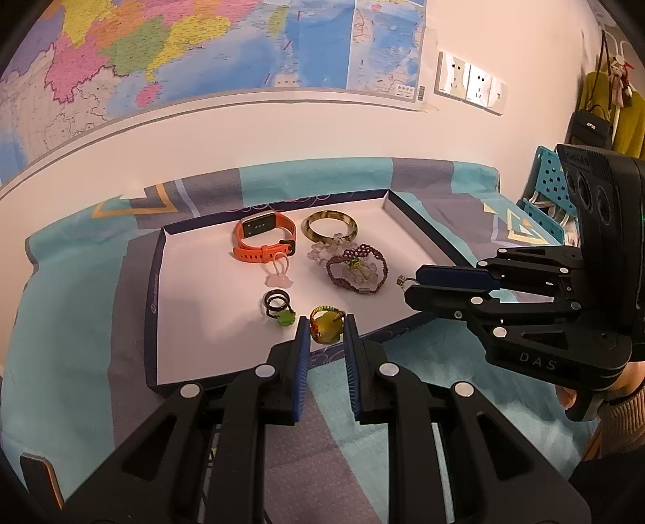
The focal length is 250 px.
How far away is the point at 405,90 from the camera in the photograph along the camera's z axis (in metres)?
0.33

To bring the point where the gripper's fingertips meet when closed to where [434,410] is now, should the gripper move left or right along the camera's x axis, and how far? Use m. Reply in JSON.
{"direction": "right", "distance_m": 0.036}

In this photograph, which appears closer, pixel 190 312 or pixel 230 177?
pixel 190 312

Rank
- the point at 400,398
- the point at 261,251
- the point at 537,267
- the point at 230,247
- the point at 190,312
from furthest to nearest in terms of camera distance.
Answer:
the point at 230,247 > the point at 261,251 > the point at 190,312 > the point at 537,267 > the point at 400,398

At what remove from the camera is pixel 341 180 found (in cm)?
37.7

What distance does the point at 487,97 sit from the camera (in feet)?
1.21

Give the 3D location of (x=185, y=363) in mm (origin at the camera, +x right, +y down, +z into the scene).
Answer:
(-107, 80, 158)

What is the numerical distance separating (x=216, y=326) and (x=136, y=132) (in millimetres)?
277

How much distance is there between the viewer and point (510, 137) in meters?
0.48

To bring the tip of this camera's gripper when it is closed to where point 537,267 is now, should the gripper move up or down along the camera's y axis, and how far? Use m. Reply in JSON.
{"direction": "up", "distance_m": 0.030}

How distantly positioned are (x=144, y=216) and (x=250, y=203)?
16.4 cm

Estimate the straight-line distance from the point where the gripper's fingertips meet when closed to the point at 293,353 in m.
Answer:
0.04

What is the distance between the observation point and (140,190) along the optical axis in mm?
270

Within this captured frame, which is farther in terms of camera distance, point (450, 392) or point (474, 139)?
point (474, 139)

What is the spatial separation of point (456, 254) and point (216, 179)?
1.038ft

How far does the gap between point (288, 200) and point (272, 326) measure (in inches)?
6.03

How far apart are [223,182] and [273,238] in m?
0.12

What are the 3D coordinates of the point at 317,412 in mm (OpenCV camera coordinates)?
(-5, 104, 147)

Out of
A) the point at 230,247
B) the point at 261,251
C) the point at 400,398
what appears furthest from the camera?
the point at 230,247

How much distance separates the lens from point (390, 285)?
23.8 cm

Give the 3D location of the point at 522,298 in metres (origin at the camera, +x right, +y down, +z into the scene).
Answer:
(0.246, 0.047, 0.233)

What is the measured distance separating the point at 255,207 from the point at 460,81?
17.62 inches

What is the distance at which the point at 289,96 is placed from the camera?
0.28 metres

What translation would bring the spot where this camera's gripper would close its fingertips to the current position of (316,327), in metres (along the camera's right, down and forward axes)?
(-0.004, -0.001, -0.009)

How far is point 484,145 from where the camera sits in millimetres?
467

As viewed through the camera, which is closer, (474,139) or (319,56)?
(319,56)

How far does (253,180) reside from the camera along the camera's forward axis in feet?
1.07
